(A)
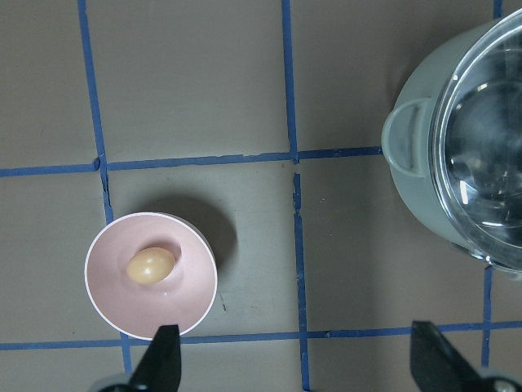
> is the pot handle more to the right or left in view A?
right
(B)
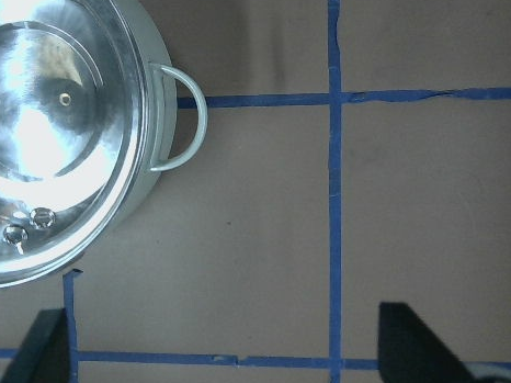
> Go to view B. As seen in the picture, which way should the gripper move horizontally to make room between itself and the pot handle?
right
